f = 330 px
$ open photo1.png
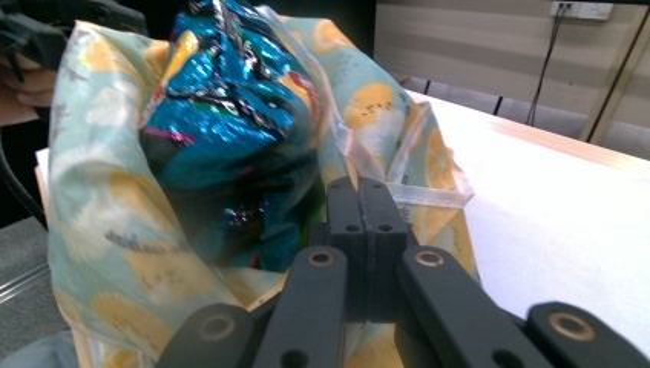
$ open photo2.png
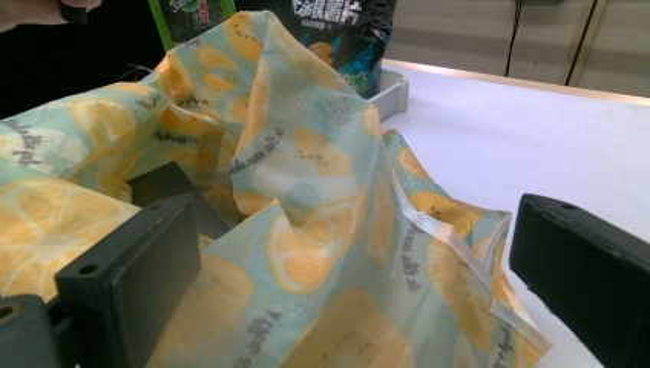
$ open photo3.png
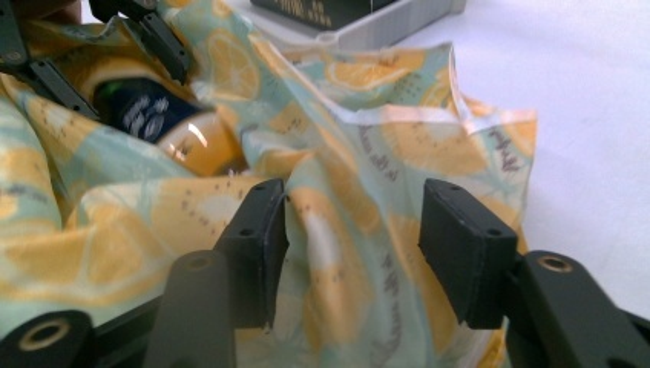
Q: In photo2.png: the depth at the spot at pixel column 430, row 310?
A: It's 10.6 centimeters away.
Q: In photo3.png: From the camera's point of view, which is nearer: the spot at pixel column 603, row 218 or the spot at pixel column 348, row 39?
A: The spot at pixel column 603, row 218 is nearer.
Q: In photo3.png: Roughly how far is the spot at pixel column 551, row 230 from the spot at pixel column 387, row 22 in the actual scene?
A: ~19.5 centimeters
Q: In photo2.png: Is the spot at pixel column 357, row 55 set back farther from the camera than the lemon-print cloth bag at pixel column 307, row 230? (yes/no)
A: Yes
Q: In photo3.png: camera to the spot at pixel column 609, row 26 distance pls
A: Estimated at 27.8 centimeters.
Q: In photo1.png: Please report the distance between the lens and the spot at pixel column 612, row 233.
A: The depth is 30.0 centimeters.
